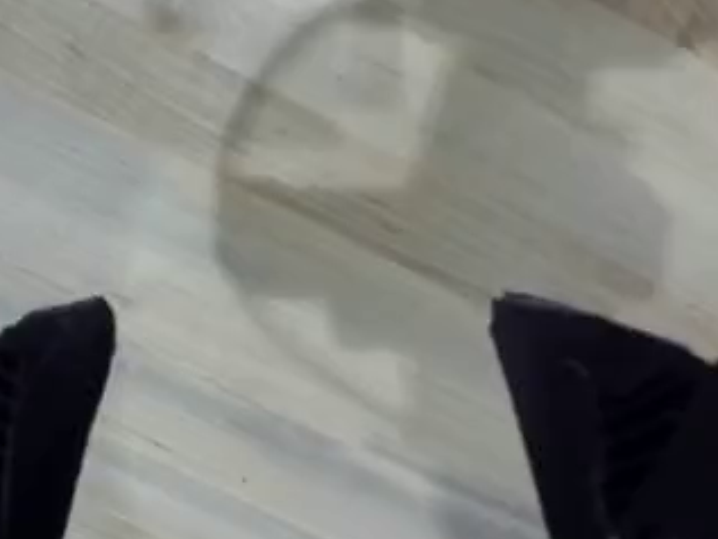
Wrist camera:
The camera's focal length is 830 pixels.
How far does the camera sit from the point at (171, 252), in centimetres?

about 38.0 cm

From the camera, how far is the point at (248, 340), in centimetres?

about 39.1 cm

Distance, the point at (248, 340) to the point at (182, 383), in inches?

about 1.6 in

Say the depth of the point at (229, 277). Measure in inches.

about 15.1 in

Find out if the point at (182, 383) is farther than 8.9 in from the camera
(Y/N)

Y

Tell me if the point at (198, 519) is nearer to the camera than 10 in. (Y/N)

N

